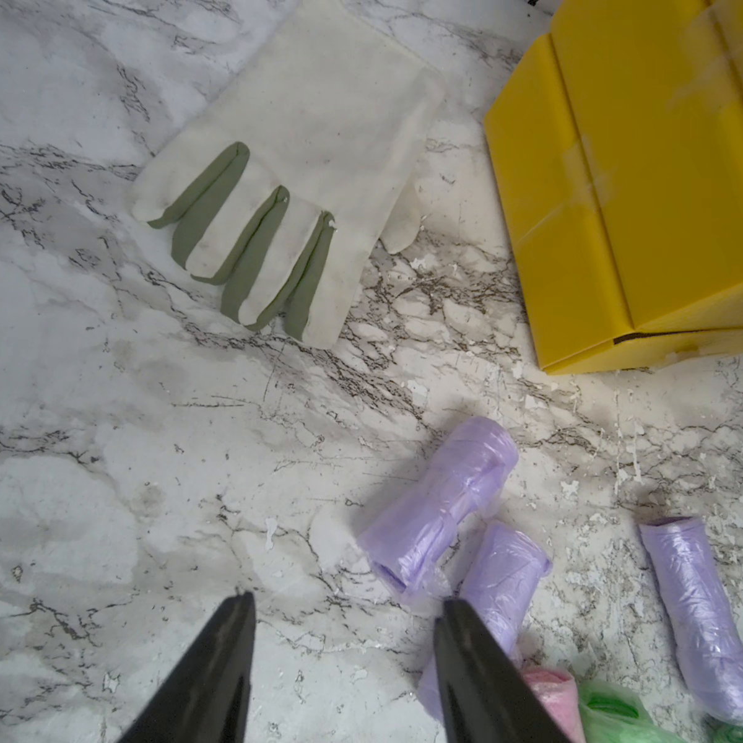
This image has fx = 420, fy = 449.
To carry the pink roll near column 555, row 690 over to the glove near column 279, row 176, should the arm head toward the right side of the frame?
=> no
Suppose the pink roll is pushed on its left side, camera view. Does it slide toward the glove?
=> no
